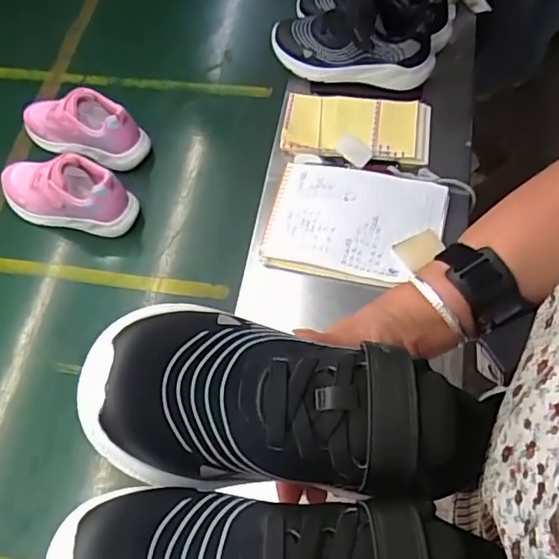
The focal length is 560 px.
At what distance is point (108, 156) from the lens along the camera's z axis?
2.601 feet

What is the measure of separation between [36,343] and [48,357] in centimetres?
2.3

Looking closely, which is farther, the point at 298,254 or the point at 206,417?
the point at 298,254

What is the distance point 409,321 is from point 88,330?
459 millimetres

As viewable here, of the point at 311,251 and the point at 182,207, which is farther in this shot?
the point at 182,207

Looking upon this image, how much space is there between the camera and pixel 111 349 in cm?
23.6

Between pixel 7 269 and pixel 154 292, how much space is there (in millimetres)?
201

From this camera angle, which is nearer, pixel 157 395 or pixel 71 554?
pixel 71 554

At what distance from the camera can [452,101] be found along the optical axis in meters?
0.796

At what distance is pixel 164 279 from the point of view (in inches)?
28.50

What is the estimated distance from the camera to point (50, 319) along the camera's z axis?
703 millimetres

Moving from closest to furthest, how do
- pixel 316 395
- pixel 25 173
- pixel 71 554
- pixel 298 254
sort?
1. pixel 71 554
2. pixel 316 395
3. pixel 298 254
4. pixel 25 173

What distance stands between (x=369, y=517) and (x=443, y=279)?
0.661 ft

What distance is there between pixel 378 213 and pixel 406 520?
496mm

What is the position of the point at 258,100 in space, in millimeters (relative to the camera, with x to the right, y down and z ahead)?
(-32, -273, 878)

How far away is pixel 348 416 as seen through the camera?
0.251m

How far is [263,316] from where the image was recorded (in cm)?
70.7

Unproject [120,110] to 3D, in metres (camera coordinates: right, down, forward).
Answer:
(-0.208, -0.220, 0.750)

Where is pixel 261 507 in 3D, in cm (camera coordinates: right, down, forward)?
(-0.8, 9.8, 23.7)

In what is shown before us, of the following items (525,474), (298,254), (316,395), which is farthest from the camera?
(298,254)

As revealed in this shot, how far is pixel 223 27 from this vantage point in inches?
37.26

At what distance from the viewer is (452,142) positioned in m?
0.761

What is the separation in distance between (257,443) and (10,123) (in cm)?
83.2
